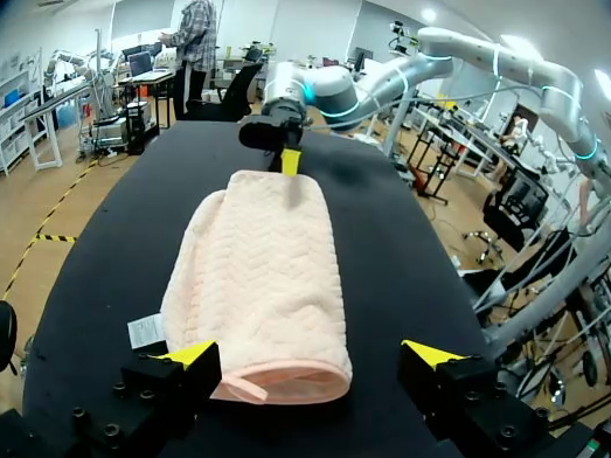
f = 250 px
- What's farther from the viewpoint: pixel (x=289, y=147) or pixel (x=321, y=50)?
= pixel (x=321, y=50)
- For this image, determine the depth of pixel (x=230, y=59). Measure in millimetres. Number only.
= 2882
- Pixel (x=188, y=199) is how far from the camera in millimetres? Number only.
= 396
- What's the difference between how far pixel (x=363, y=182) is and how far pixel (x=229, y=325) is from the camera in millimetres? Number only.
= 348
